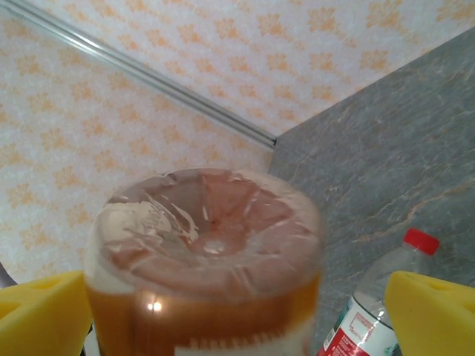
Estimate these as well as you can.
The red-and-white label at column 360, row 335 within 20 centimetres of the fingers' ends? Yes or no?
No

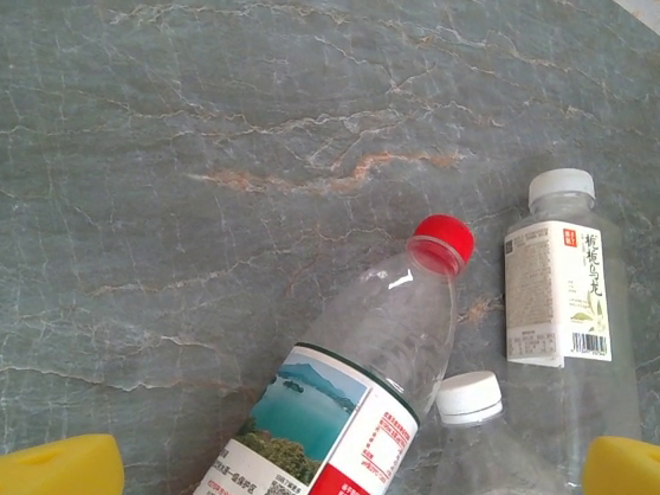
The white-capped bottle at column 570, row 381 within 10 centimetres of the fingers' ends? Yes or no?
No

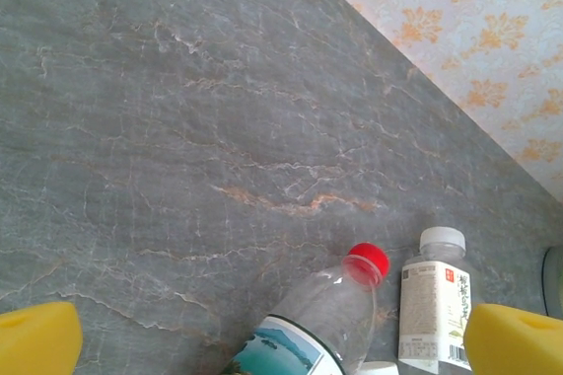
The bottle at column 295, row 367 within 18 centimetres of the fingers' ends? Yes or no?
Yes

